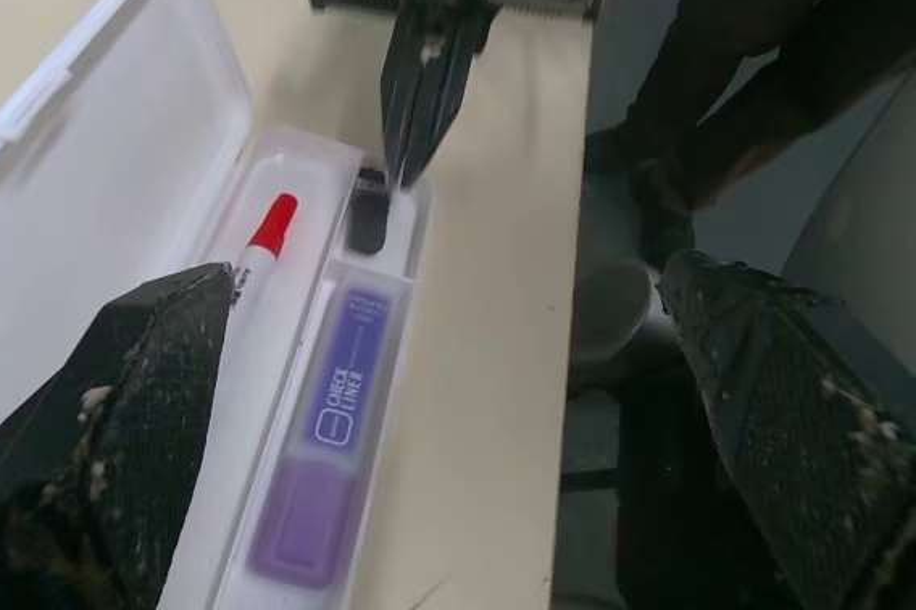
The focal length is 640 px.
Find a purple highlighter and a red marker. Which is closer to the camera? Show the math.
Purple highlighter: pixel (297, 544), depth ≈ 20.0 cm
Red marker: pixel (258, 259), depth ≈ 25.5 cm
Depths: 20.0 < 25.5
Closer to the camera: purple highlighter
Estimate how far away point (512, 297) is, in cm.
28.5
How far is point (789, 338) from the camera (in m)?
0.072
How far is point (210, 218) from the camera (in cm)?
26.4
